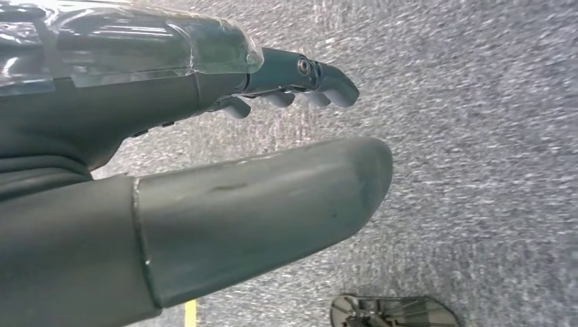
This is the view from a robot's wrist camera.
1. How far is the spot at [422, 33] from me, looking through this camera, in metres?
0.542
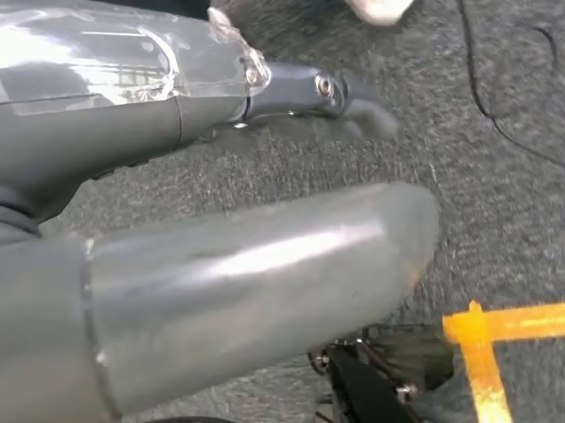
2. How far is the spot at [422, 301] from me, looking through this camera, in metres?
0.528
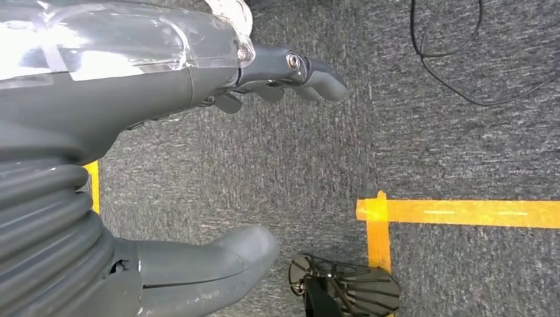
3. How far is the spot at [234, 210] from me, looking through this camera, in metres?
0.667
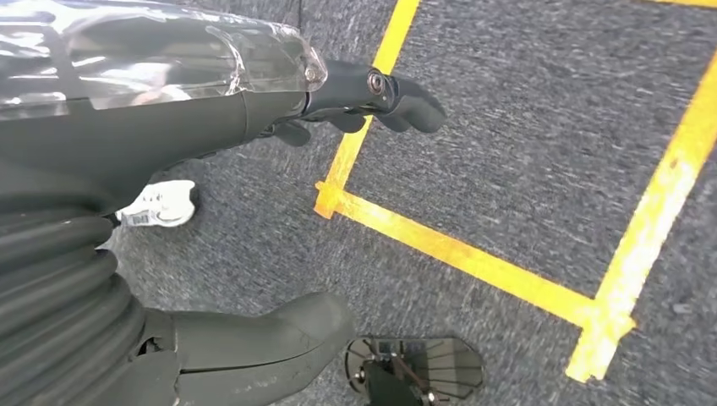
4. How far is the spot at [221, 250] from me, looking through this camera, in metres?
0.708
